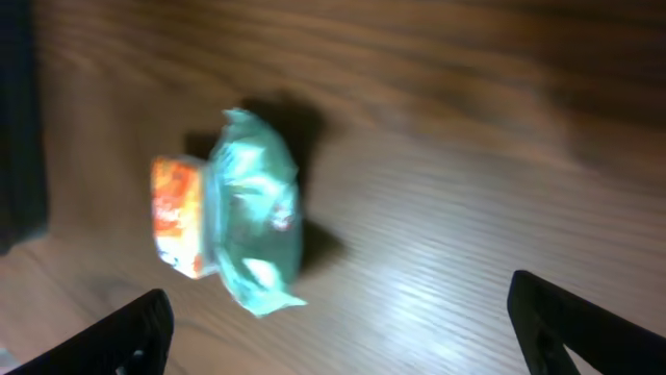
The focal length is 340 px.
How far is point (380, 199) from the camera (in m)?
0.182
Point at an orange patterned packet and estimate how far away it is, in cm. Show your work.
Pixel: (177, 173)
Edge pixels: (174, 158), (187, 275)
Size in pixels = sqrt((187 - 174)^2 + (275 - 158)^2) = 118 px
True size ≈ 7.6 cm
Depth = focal length * true size / size in pixels = 340 * 7.6 / 118 = 21.9 cm
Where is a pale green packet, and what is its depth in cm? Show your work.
Pixel: (255, 238)
Edge pixels: (249, 113), (258, 316)
Size in pixels = sqrt((258 - 249)^2 + (316 - 113)^2) = 203 px
True size ≈ 11.4 cm
Depth = focal length * true size / size in pixels = 340 * 11.4 / 203 = 19.1 cm
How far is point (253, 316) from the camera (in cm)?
24.4
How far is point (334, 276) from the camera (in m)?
0.204
